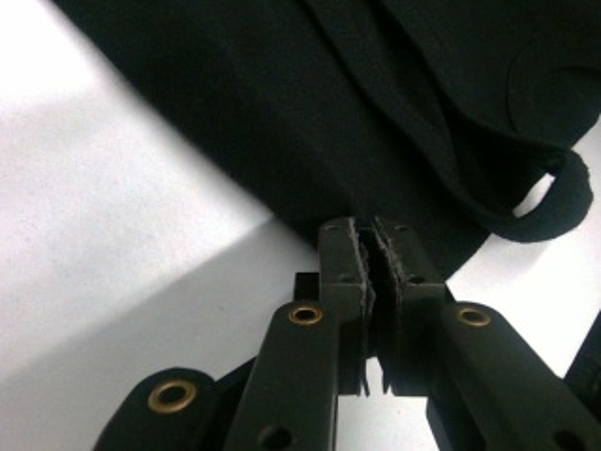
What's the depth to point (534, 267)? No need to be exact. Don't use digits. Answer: sixteen centimetres
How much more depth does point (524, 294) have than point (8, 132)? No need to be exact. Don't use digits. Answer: five centimetres
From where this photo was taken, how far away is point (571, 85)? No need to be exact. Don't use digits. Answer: nineteen centimetres
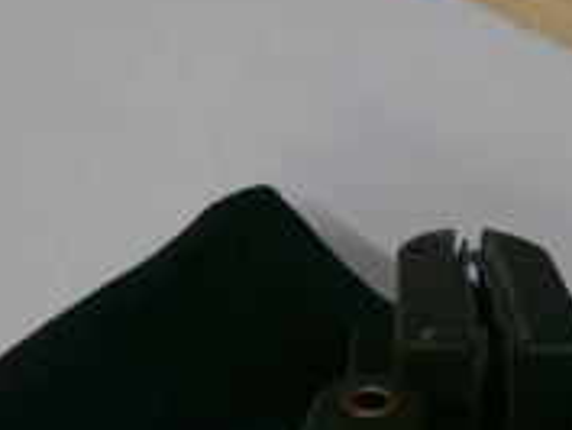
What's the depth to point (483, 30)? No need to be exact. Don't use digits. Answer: twenty-seven centimetres
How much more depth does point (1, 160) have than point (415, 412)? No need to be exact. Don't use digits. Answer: twenty centimetres
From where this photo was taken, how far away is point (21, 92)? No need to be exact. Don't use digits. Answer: twenty-nine centimetres
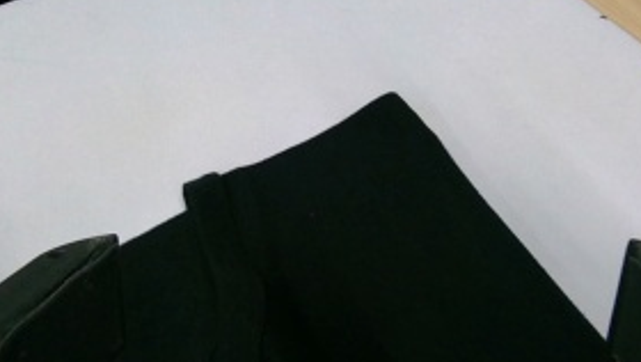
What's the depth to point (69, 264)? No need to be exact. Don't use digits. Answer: seven centimetres
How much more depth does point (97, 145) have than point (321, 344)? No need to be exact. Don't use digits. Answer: seven centimetres
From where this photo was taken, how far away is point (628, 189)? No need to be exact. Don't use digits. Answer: twenty-one centimetres
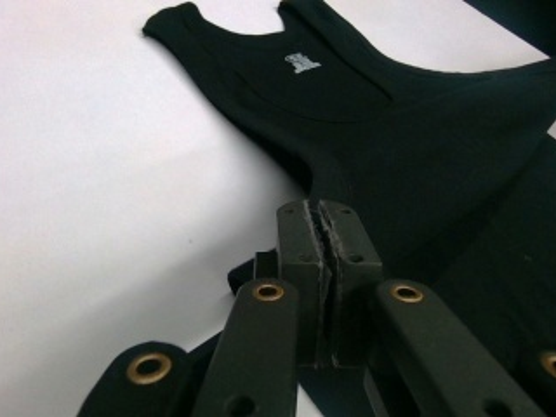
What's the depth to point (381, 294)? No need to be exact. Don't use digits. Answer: seven centimetres
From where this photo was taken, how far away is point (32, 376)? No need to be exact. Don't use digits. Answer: fourteen centimetres
